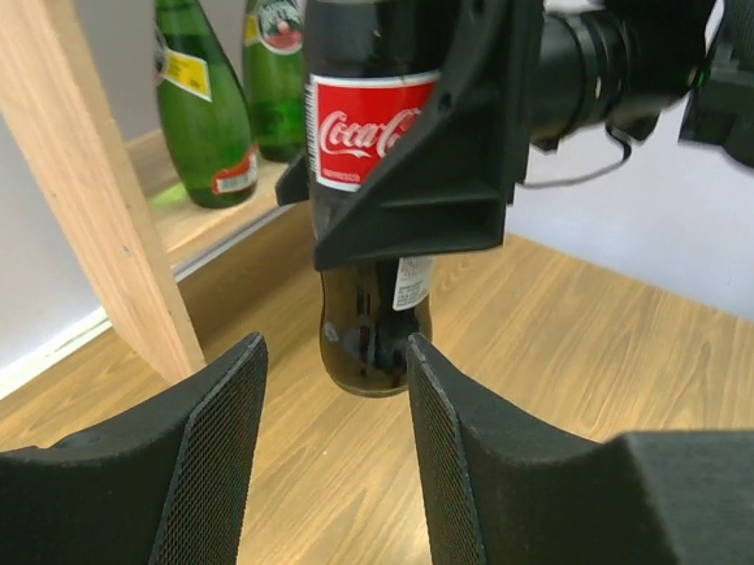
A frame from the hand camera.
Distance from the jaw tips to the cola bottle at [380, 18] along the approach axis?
about 110 millimeters
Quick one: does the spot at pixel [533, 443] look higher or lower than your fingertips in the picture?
lower
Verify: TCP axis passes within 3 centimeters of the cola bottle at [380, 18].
no
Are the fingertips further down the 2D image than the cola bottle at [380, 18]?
yes
